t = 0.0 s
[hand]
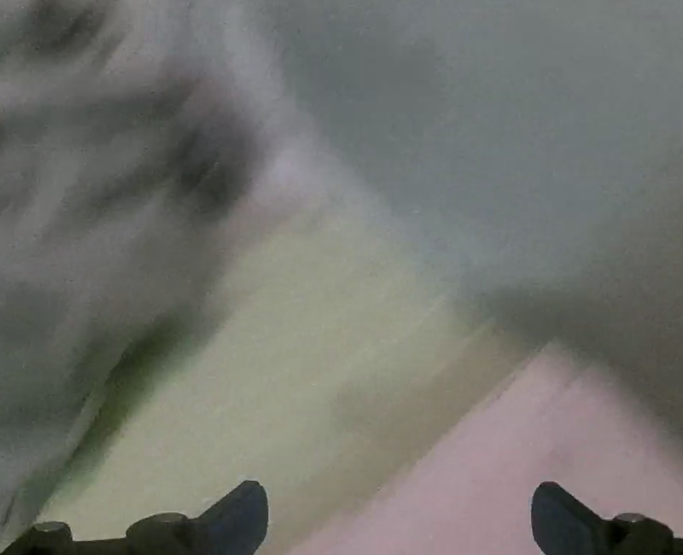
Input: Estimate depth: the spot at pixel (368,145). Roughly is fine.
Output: Approximately 39cm.
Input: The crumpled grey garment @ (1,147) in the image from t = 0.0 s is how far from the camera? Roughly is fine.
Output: The depth is 27cm.
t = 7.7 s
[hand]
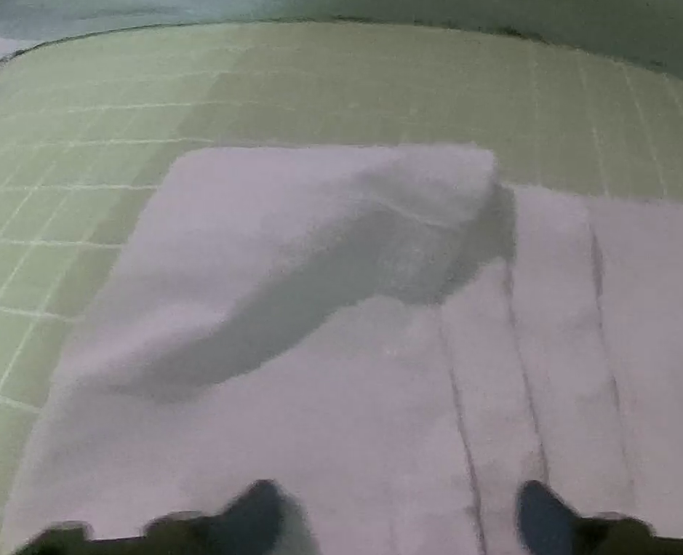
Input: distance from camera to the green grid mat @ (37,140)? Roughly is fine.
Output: 38cm from the camera.
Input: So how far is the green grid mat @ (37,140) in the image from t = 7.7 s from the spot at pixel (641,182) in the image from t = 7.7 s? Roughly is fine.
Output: Best guess: 43cm.
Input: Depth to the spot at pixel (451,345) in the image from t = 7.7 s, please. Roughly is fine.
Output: 22cm from the camera.
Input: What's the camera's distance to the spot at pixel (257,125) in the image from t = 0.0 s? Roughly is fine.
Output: The camera is 48cm from the spot at pixel (257,125) in the image from t = 0.0 s.
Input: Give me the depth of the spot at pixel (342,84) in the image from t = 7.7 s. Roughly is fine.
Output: It's roughly 38cm from the lens.
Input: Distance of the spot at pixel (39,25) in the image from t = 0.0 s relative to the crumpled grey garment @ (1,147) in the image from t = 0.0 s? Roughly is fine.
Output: My estimate is 10cm.
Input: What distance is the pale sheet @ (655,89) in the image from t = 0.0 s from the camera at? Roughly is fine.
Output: I'd say 22cm.
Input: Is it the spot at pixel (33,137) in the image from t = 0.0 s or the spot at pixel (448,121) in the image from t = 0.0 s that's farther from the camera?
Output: Looks like the spot at pixel (448,121) in the image from t = 0.0 s.
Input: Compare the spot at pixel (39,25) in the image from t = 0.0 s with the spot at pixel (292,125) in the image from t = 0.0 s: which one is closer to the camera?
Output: I'd say the spot at pixel (39,25) in the image from t = 0.0 s.
